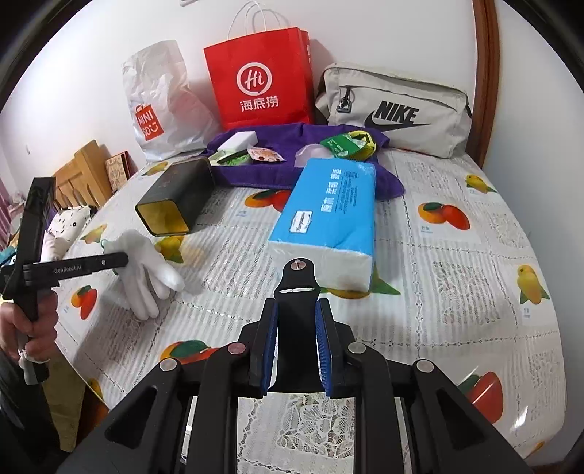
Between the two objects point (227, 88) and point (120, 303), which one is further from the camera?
point (227, 88)

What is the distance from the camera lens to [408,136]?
15.13 inches

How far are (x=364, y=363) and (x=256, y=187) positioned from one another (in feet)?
1.052

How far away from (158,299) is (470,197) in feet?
1.564

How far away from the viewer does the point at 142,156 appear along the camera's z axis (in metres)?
0.709

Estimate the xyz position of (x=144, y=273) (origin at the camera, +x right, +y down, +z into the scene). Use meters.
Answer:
(-0.175, 0.029, 0.214)

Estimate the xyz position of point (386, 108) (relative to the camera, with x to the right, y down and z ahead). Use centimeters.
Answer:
(18.3, -28.5, 36.7)

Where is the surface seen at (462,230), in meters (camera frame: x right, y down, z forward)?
(0.222, -0.023, 0.241)

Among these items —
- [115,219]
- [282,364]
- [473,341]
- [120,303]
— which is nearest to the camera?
[282,364]

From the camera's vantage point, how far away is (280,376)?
4.06 inches

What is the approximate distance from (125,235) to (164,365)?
9.92 inches

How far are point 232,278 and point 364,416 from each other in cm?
20.4

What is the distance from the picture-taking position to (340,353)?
0.250 ft

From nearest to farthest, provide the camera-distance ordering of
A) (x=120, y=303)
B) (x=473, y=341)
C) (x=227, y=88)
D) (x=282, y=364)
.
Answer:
1. (x=282, y=364)
2. (x=473, y=341)
3. (x=120, y=303)
4. (x=227, y=88)

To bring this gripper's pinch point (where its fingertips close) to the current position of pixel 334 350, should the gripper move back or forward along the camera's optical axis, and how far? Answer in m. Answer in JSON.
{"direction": "back", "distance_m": 0.052}

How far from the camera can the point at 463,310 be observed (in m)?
0.170

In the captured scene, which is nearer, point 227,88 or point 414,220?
point 414,220

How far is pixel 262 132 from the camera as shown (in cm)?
46.4

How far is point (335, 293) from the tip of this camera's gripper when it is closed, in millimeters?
83

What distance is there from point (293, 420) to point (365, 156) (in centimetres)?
33.5

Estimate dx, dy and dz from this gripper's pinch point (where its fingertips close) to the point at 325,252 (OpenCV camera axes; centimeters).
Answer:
(2.1, -3.3, 4.6)

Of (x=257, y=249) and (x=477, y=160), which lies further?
(x=477, y=160)

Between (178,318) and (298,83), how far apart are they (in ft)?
1.625

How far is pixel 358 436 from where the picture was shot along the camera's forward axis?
42mm

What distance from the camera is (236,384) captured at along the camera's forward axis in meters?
0.065

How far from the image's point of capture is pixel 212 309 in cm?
20.5

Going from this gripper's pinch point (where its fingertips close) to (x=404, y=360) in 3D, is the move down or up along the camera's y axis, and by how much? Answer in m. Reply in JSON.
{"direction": "down", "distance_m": 0.056}
